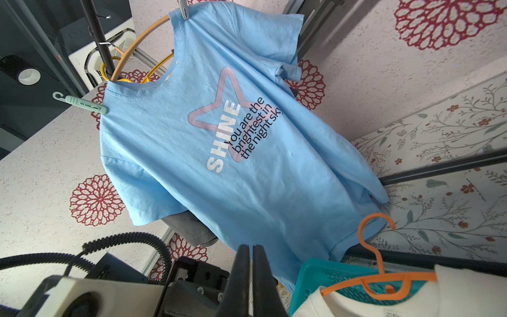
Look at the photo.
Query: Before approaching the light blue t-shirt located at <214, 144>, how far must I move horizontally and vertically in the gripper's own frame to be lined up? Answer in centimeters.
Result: It's 8.0 centimeters left and 5.7 centimeters down in the gripper's frame.
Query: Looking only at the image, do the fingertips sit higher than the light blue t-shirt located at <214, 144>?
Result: No.
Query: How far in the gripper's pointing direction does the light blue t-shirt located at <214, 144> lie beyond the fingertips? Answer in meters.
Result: Approx. 0.272 meters.
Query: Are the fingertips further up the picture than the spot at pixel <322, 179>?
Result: No.
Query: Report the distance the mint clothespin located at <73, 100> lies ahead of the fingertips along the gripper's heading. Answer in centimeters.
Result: Close to 24.7 centimeters.
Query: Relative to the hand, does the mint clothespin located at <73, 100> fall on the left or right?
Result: Left.
